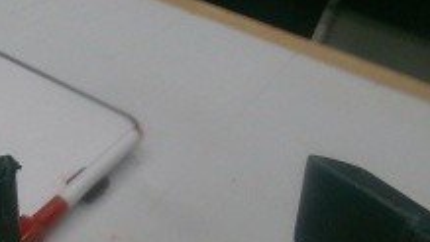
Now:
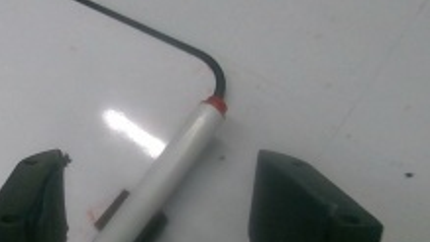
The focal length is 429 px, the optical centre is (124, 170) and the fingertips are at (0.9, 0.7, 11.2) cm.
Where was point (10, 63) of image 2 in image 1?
[6, 103]
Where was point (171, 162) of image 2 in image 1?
[110, 155]
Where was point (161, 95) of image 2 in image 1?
[99, 130]
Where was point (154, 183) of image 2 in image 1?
[100, 163]
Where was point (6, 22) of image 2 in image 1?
[3, 82]
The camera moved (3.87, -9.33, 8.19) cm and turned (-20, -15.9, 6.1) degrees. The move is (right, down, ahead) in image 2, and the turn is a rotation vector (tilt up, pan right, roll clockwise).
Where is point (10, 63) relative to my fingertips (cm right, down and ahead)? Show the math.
In image 1: (6, 103)
Lens distortion: small
Without the rotation = (6, 103) rotated by (20, 15.9, -6.1) degrees = (107, -52)
Parallax in y = -52 - 63 = -115 px
Pixels from centre = -52 - 170 = -222 px
Depth = (focal length * move down - pixels from centre * move ahead) / parallax = (429 * (-9.33) - (-222) * 8.19) / (-115) = (-4002.57 - (-1818.18)) / (-115) = -2184.39 / (-115) = 19.0 cm
Right of the camera = (x - centre x) * depth / focal length = (10 - 124) * 19.0 / 429 = -5.0 cm
Down from the camera = (y - centre y) * depth / focal length = (63 - 170) * 19.0 / 429 = -4.7 cm
Offset = (right, down, depth) - fingertips = (-5.0, -4.7, 19.0) - (0.9, 0.7, 11.2) = (-5.9, -5.4, 7.8) cm
If I closed now, would that point be between the fingertips? no
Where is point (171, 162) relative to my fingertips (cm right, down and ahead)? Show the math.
In image 1: (110, 155)
Lens distortion: small
Without the rotation = (110, 155) rotated by (20, 15.9, -6.1) degrees = (226, -12)
Parallax in y = -12 - 162 = -174 px
Pixels from centre = -12 - 170 = -182 px
Depth = (focal length * move down - pixels from centre * move ahead) / parallax = (429 * (-9.33) - (-182) * 8.19) / (-174) = (-4002.57 - (-1490.58)) / (-174) = -2511.99 / (-174) = 14.4 cm
Right of the camera = (x - centre x) * depth / focal length = (171 - 124) * 14.4 / 429 = 1.6 cm
Down from the camera = (y - centre y) * depth / focal length = (162 - 170) * 14.4 / 429 = -0.3 cm
Offset = (right, down, depth) - fingertips = (1.6, -0.3, 14.4) - (0.9, 0.7, 11.2) = (0.7, -1.0, 3.2) cm
If I closed now, would that point be between the fingertips? no
